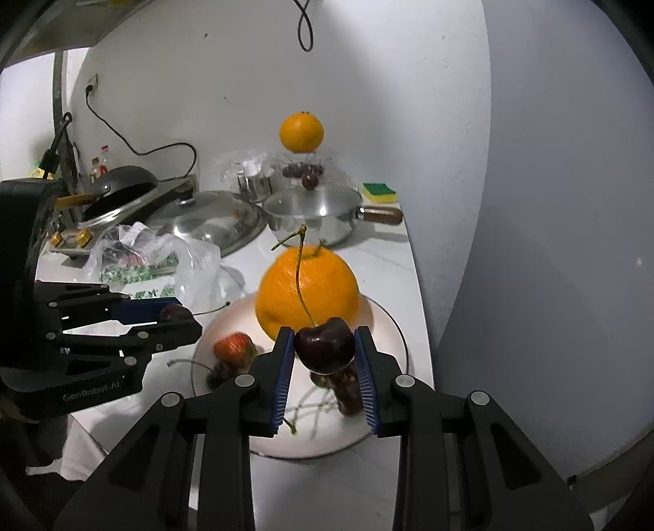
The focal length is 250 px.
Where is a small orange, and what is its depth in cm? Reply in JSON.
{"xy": [301, 131], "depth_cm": 45.5}
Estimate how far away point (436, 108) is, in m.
0.495
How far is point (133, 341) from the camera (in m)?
0.108
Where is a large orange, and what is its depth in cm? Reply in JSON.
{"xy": [328, 284], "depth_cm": 18.9}
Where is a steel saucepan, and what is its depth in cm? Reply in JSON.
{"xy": [323, 220], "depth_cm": 35.9}
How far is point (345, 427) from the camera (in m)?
0.161
